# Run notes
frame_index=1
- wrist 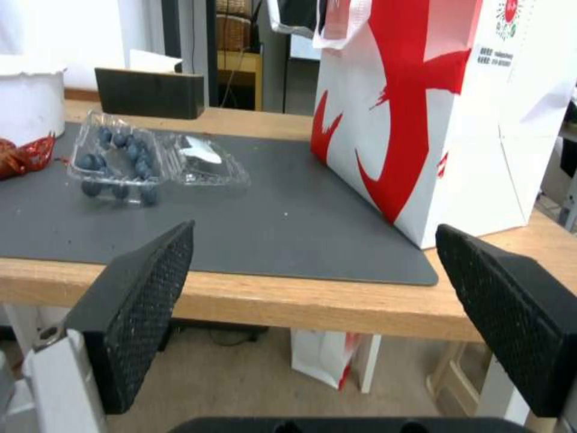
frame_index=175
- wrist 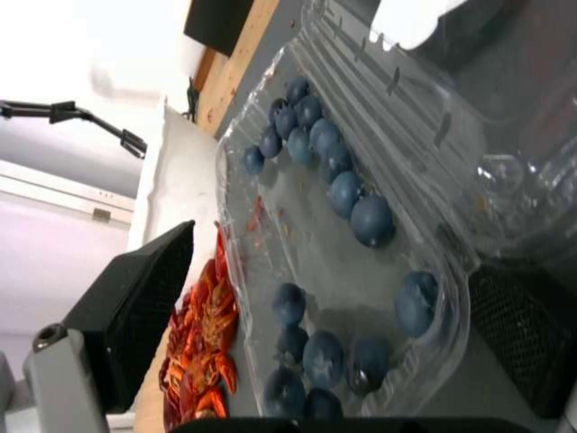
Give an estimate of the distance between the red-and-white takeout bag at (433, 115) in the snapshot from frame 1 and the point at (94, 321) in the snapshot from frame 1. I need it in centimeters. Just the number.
29.9
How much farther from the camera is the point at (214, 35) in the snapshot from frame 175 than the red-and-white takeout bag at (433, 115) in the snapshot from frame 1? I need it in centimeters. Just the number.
17.7
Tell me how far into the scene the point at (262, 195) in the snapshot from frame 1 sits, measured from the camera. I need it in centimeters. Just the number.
40.5
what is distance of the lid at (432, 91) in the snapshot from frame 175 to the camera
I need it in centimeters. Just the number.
13.6
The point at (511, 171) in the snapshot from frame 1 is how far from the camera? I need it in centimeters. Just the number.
32.9
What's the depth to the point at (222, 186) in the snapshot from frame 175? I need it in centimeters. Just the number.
35.9
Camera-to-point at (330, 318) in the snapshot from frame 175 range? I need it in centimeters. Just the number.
16.2
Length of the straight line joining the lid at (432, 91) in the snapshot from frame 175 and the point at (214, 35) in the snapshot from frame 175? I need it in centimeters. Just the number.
41.4
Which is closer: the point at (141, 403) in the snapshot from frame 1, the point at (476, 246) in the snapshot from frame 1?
point at (476, 246) in the snapshot from frame 1
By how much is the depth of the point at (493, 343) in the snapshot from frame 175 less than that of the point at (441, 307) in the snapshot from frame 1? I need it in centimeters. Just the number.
17.1
